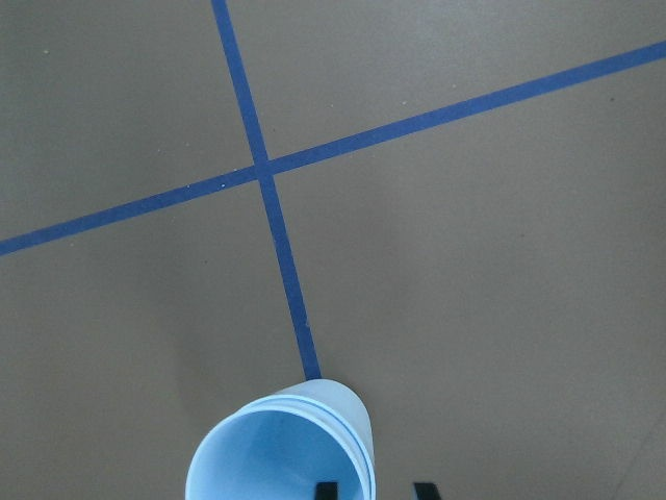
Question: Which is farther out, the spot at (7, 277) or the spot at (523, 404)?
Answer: the spot at (7, 277)

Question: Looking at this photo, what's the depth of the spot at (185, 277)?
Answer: roughly 31.8 cm

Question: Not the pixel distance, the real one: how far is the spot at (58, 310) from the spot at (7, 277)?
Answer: roughly 4.7 cm

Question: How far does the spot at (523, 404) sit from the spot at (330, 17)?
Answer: roughly 27.4 cm

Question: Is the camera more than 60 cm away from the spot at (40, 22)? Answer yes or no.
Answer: no

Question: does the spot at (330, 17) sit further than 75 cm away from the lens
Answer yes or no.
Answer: no

